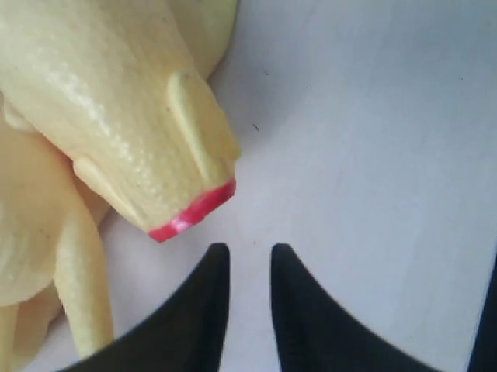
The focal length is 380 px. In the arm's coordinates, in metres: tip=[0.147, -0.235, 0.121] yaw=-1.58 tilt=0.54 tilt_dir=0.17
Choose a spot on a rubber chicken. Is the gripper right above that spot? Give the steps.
Rubber chicken: pixel (102, 77)
Going straight down, the gripper lands at: (272, 251)
Error right in the picture ~ -0.061 m
Error up in the picture ~ 0.071 m
Picture right, in the arm's axes = (cos(yaw), sin(yaw)) = (cos(-1.58), sin(-1.58)) = (-0.009, -1.000)
Picture up, in the arm's axes = (-sin(yaw), cos(yaw)) = (1.000, -0.009)
Move = error right * picture right + error up * picture up = -0.061 * (-0.009, -1.000) + 0.071 * (1.000, -0.009) = (0.072, 0.060) m
Goal = tip + move = (0.147, -0.235) + (0.072, 0.060) = (0.219, -0.175) m
Distance to move = sqrt(0.072**2 + 0.060**2) = 0.094 m
Lined up (within 0.02 m)? 0.094 >= 0.02, so no
